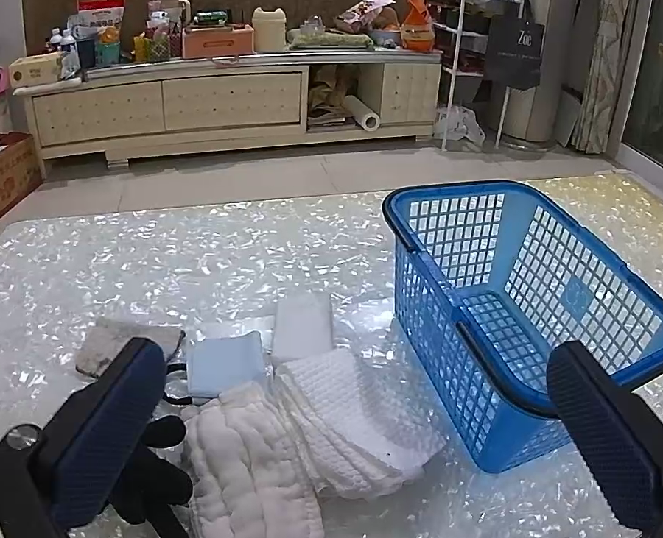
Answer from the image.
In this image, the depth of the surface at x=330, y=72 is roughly 1.8 meters.
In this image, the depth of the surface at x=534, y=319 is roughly 0.4 meters.
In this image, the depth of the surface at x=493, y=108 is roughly 2.0 meters.
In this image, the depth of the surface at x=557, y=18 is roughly 1.6 meters.
